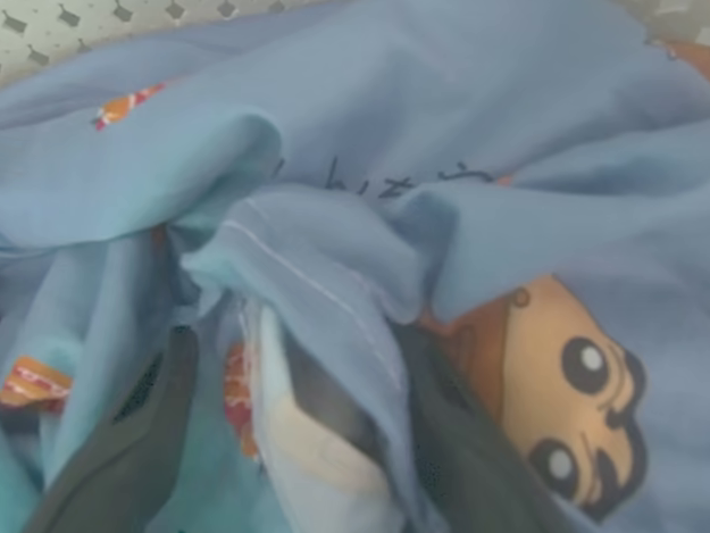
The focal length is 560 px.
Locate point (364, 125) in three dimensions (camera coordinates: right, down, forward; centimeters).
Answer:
(0.2, -2.3, 9.3)

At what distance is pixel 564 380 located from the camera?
0.279ft

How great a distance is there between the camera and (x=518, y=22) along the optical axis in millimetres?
95

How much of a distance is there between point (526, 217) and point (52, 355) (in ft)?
0.268

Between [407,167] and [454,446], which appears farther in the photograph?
[407,167]

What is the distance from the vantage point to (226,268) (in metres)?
0.077

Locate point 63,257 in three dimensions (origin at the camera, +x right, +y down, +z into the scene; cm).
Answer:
(-5.4, -0.1, 10.1)

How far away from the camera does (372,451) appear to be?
0.250 feet

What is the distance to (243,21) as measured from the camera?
0.117 metres

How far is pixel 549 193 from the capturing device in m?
0.087

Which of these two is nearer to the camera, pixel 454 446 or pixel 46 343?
pixel 454 446

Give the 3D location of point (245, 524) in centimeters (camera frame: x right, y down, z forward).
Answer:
(-1.6, 3.8, 8.4)

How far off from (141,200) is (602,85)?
0.262 feet

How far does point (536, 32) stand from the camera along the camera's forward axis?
3.76 inches

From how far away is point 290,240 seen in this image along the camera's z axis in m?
0.076

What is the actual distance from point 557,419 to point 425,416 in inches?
0.82

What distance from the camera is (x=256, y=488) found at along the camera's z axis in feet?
0.278

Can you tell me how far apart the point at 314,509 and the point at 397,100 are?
64 millimetres

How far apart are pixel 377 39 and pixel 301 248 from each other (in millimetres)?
40

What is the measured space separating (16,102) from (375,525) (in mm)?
114

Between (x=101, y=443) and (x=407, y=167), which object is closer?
(x=101, y=443)
